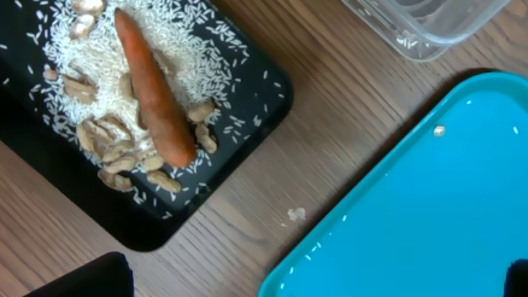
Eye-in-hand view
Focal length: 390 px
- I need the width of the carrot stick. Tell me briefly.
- Maybe 24 mm.
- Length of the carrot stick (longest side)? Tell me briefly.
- About 132 mm.
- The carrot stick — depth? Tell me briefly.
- Depth: 300 mm.
